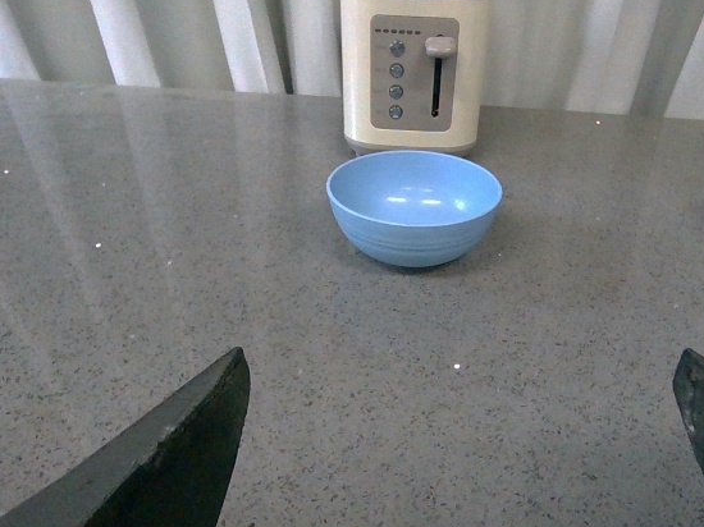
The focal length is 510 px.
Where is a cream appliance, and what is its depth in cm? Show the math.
Position in the image: (414, 21)
Edges: (343, 60), (484, 60)
Apparent size = 484 − 343 = 141 px
Actual size ≈ 14.4 cm
Distance from the camera = focal length × actual size ÷ apparent size = 510 × 14.4 ÷ 141 = 52.1 cm
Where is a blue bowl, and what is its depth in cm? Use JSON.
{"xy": [414, 207], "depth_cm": 46.4}
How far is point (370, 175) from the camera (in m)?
0.450
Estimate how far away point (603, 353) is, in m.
0.325
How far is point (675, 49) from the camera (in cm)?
74.2
